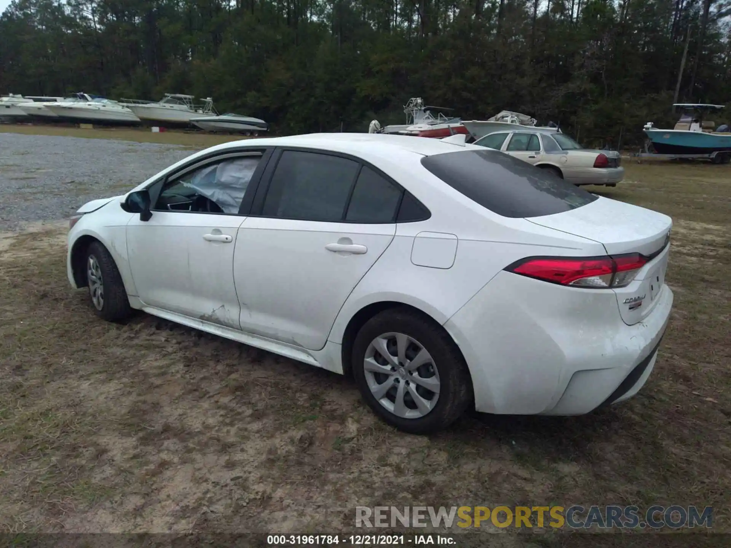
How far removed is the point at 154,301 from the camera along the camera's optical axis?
4.23 metres

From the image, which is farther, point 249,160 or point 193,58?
point 193,58

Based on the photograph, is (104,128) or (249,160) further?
(104,128)

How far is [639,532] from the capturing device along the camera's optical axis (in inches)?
95.8

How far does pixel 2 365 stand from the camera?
3830mm

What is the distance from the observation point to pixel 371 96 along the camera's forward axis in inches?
1829

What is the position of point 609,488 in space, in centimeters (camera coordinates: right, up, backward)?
(115, -101, -271)

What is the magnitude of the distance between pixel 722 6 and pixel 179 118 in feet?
129

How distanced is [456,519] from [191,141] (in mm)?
30113

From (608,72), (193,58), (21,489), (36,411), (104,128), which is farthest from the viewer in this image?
(193,58)

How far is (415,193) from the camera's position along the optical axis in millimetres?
3010

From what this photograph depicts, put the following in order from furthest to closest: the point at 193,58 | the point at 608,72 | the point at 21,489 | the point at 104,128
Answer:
the point at 193,58 > the point at 104,128 > the point at 608,72 > the point at 21,489

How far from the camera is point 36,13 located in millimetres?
75500

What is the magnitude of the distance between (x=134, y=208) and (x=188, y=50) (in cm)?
7024

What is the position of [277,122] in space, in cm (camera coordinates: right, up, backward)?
(-800, 1384, -5241)

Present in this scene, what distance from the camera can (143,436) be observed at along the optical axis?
3057 mm

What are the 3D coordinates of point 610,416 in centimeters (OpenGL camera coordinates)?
(142, -83, -333)

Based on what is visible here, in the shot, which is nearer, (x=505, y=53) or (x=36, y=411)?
(x=36, y=411)

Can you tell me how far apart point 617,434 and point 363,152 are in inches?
83.2

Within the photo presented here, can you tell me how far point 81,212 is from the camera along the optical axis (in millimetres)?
4852

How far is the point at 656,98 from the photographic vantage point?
35.6 metres

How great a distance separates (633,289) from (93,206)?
13.6ft

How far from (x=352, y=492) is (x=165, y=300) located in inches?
85.9
